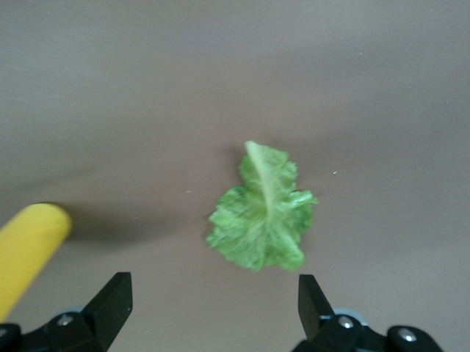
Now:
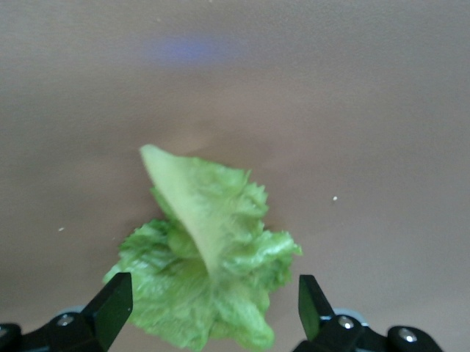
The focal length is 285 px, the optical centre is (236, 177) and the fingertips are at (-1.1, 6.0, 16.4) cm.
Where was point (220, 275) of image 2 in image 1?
[273, 213]
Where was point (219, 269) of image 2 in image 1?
[273, 208]
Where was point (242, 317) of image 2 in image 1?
[284, 242]
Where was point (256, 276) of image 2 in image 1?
[292, 220]
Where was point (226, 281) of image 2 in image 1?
[276, 217]
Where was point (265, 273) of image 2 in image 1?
[297, 220]
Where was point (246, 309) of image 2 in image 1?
[286, 238]
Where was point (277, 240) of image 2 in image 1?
[303, 194]
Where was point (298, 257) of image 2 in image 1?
[315, 204]
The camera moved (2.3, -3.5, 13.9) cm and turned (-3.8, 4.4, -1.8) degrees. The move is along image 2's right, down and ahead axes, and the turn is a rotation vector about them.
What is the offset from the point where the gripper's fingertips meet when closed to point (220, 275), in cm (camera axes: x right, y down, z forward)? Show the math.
In image 1: (273, 213)
Lens distortion: small
Corrected for the turn = (273, 213) rotated by (3.8, -4.4, 1.8) degrees = (250, 195)
Disparity in y = 195 − 275 = -80 px
Pixels from centre = 195 − 177 = 18 px
Depth = (focal length × move down − pixels from centre × move ahead) / disparity = (285 × (-3.5) − 18 × 13.9) / (-80) = (-997.5 − 250.2) / (-80) = -1247.7 / (-80) = 15.6 cm
Right of the camera = (x − centre x) × depth / focal length = (220 − 236) × 15.6 / 285 = -0.9 cm
Down from the camera = (y − centre y) × depth / focal length = (275 − 177) × 15.6 / 285 = 5.4 cm
From the fingertips = (right, down, depth) − fingertips = (-0.9, 5.4, 15.6) − (-1.1, 6.0, 16.4) = (0.2, -0.6, -0.8) cm
Between the fingers? yes
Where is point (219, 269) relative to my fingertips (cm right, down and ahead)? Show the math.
In image 1: (273, 208)
Lens distortion: small
Corrected for the turn = (273, 208) rotated by (3.8, -4.4, 1.8) degrees = (250, 190)
Disparity in y = 190 − 269 = -79 px
Pixels from centre = 190 − 177 = 13 px
Depth = (focal length × move down − pixels from centre × move ahead) / disparity = (285 × (-3.5) − 13 × 13.9) / (-79) = (-997.5 − 180.7) / (-79) = -1178.2 / (-79) = 14.9 cm
Right of the camera = (x − centre x) × depth / focal length = (219 − 236) × 14.9 / 285 = -0.9 cm
Down from the camera = (y − centre y) × depth / focal length = (269 − 177) × 14.9 / 285 = 4.8 cm
From the fingertips = (right, down, depth) − fingertips = (-0.9, 4.8, 14.9) − (-1.1, 6.0, 16.4) = (0.2, -1.2, -1.5) cm
Between the fingers? maybe
